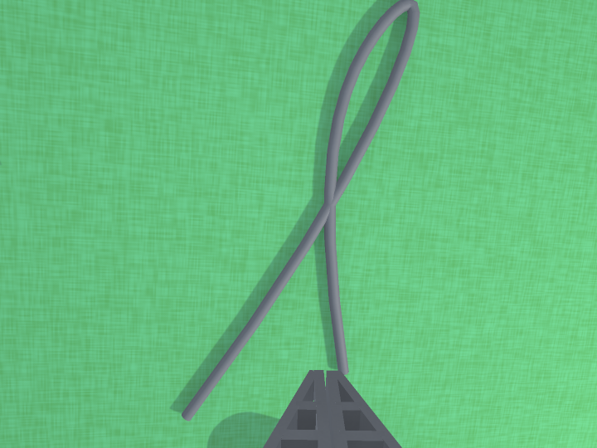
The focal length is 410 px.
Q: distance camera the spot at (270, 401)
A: The depth is 24.8 cm.
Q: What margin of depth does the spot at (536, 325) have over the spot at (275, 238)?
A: 3.9 cm more distance.
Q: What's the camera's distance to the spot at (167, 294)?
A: The spot at (167, 294) sits about 22.7 cm away.
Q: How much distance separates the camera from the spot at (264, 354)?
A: 24.3 cm, roughly.
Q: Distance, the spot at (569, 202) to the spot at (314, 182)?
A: They're about 16.5 cm apart.
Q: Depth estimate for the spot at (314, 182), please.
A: Approximately 23.1 cm.
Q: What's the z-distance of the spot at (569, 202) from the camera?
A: That's 26.0 cm.
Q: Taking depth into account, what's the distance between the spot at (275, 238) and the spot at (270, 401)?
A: Best guess: 10.0 cm.
